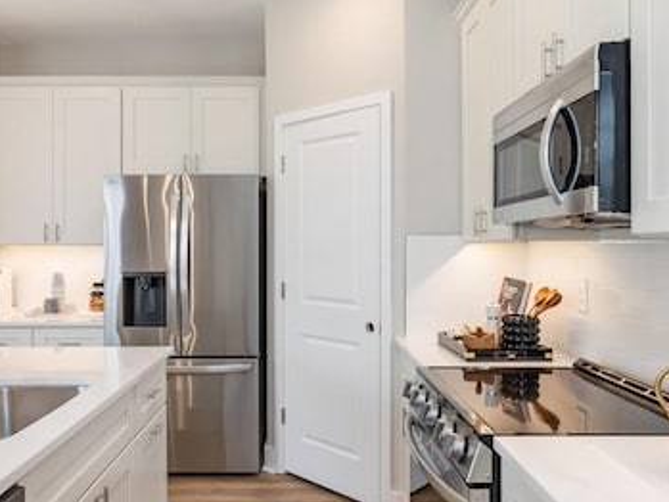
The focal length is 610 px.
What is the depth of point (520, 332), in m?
2.416
